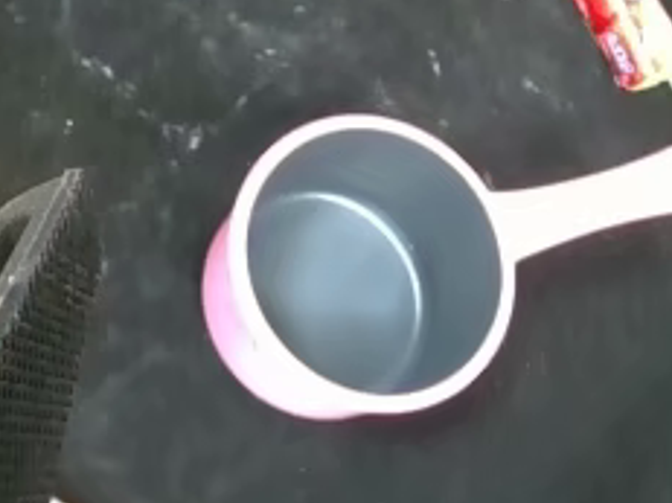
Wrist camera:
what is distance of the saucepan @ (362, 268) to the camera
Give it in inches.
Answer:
12.9 inches from the camera.
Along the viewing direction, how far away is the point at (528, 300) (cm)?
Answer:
The depth is 34.6 centimeters.
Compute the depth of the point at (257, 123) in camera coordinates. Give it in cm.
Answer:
About 32.8 centimeters from the camera.
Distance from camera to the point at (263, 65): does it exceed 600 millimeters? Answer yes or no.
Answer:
No
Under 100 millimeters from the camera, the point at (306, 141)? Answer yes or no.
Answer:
No
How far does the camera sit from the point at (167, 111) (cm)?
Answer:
Its depth is about 31.8 centimeters.
